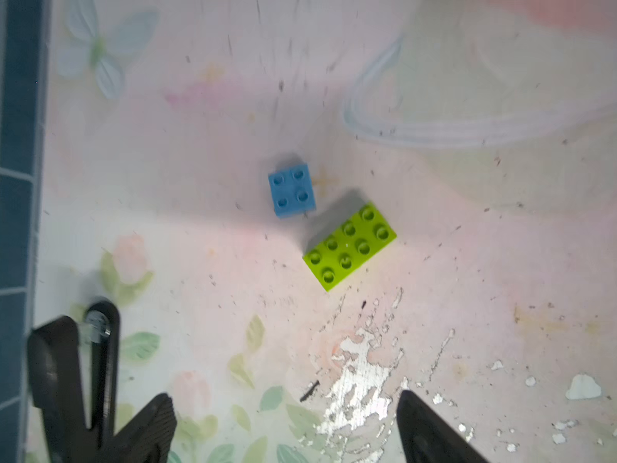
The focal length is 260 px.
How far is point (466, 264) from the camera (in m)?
0.200
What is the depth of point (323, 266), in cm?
20.5
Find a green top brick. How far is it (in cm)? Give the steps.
Pixel: (365, 234)
Edge pixels: (314, 274), (384, 218)
Apparent size = sqrt((384 - 314)**2 + (274 - 218)**2) = 90 px
True size ~ 6.7 cm
Distance = focal length * true size / apparent size = 260 * 6.7 / 90 = 19.4 cm
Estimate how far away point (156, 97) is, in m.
0.255
